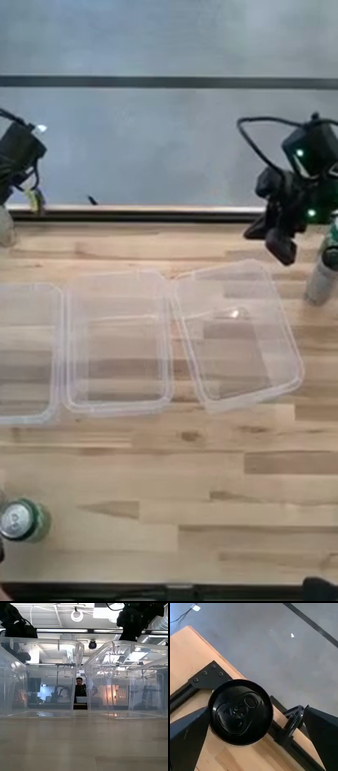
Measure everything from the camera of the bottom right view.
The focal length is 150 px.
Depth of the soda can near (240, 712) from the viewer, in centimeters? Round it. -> Maybe 12 cm.
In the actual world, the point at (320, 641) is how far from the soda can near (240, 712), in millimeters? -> Around 1660 mm.
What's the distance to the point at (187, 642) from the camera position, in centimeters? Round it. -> Its depth is about 31 cm.
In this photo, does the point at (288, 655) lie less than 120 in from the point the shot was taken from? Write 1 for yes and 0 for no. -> 1
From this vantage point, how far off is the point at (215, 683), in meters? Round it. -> Somewhere near 0.27 m.
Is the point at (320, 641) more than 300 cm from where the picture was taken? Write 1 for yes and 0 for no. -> 0
